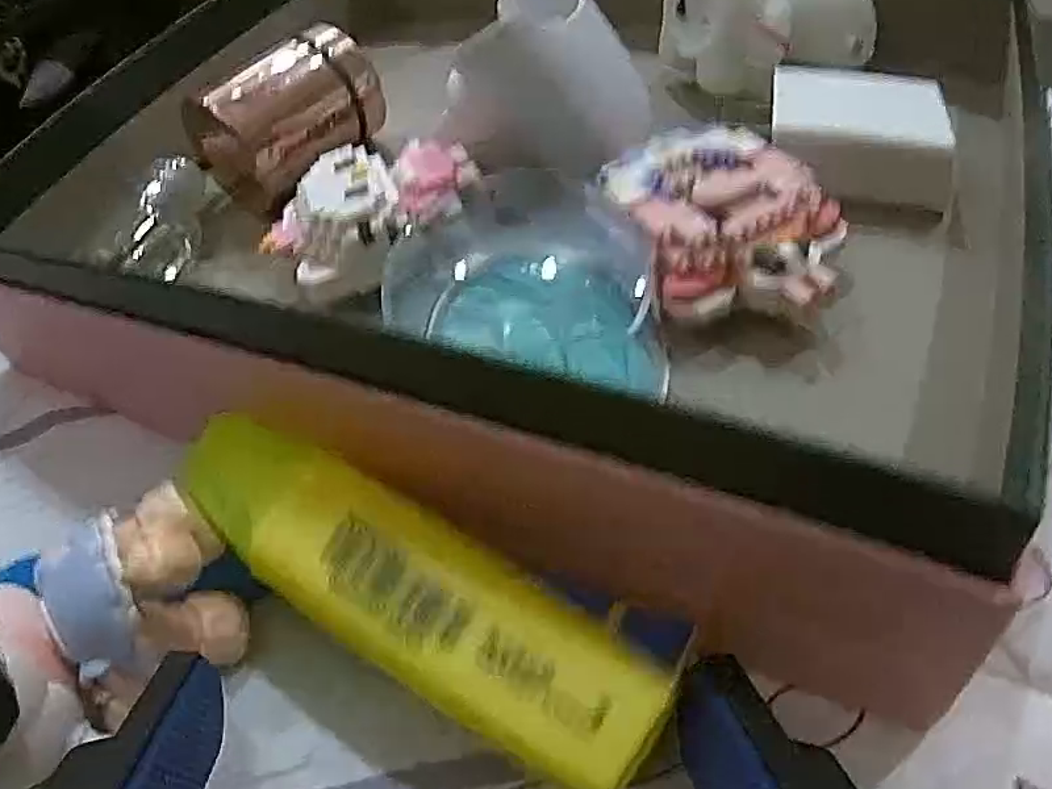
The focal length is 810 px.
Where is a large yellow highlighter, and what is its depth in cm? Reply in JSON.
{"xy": [378, 571], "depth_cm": 12.4}
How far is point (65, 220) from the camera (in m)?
0.245
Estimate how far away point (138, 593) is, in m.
0.139
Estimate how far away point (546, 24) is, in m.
0.175
